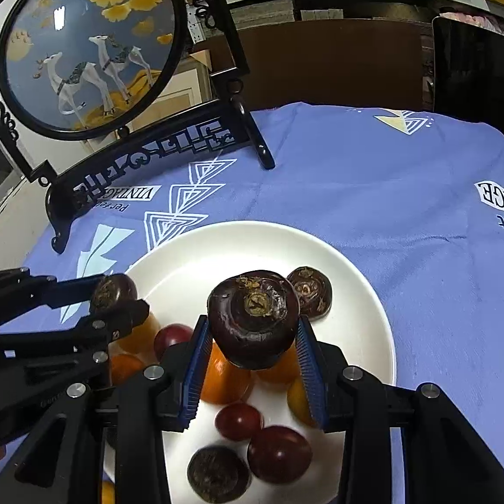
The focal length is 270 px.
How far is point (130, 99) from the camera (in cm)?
29.9
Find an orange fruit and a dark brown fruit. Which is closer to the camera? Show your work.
Orange fruit: at (227, 381), depth: about 15.6 cm
Dark brown fruit: at (253, 307), depth: about 11.1 cm
Comparison: 11.1 < 15.6
Closer to the camera: dark brown fruit
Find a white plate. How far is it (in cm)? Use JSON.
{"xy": [177, 277], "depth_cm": 25.1}
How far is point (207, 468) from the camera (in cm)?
12.6
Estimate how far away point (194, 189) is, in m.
0.362
